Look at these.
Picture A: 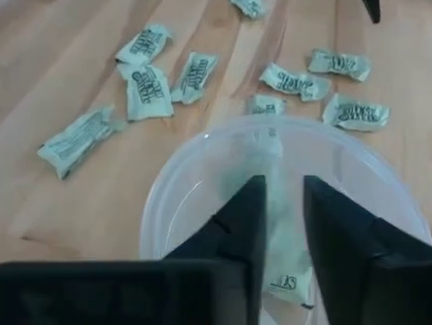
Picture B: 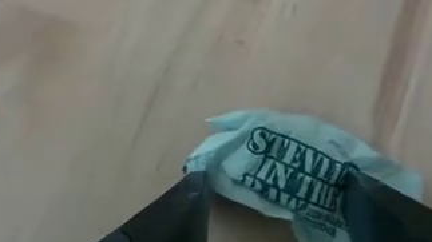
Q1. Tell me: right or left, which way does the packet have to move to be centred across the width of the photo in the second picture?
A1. left

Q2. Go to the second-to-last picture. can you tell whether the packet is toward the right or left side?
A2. left

